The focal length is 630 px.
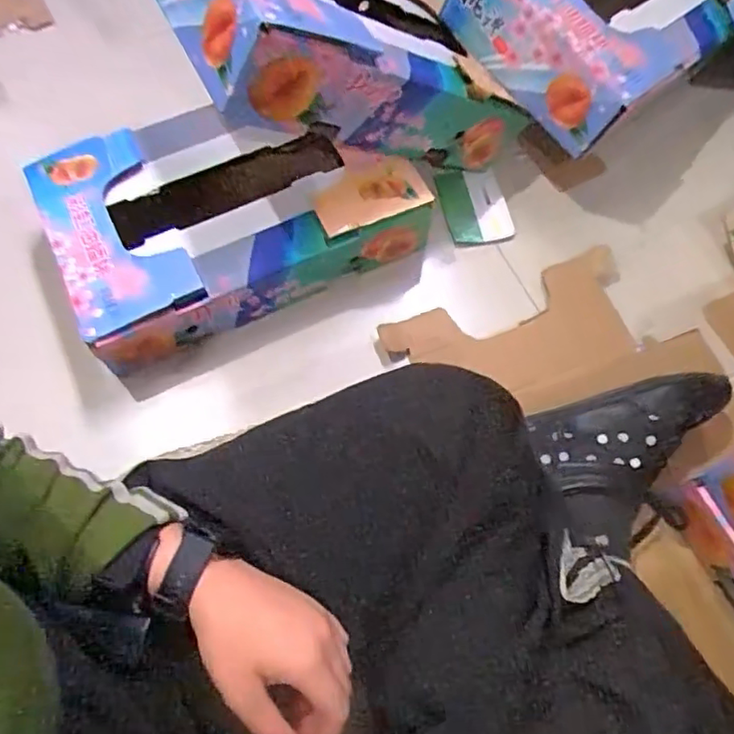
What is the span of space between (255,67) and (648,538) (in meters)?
0.58

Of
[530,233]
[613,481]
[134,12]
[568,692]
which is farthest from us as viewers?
[134,12]

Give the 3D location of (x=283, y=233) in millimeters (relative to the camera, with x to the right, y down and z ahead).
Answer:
(-92, -147, 698)

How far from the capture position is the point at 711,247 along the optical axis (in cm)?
85.3

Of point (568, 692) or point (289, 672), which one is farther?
point (568, 692)

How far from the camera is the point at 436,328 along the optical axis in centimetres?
72.5

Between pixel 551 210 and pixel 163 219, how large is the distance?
19.50 inches

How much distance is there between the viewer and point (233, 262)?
26.87 inches

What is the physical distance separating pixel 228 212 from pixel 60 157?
205 millimetres

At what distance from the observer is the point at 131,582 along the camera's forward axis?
40.9 centimetres

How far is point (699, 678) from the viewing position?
52.6 centimetres

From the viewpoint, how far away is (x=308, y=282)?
28.94 inches

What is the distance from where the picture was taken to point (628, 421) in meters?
0.61

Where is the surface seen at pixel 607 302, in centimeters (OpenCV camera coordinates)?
(28.4, -7.7, 74.6)

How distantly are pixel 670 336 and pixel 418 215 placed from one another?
12.92 inches

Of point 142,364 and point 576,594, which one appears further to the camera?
point 142,364

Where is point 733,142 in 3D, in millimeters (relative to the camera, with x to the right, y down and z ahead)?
(477, -293, 821)

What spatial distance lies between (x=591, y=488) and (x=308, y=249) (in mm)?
385

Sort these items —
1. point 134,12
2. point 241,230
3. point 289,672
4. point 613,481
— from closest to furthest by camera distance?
point 289,672 < point 613,481 < point 241,230 < point 134,12

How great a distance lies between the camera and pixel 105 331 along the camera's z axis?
2.079ft

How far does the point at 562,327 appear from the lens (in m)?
0.74

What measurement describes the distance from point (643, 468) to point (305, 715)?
0.38 meters

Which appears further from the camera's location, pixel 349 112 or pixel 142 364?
pixel 142 364
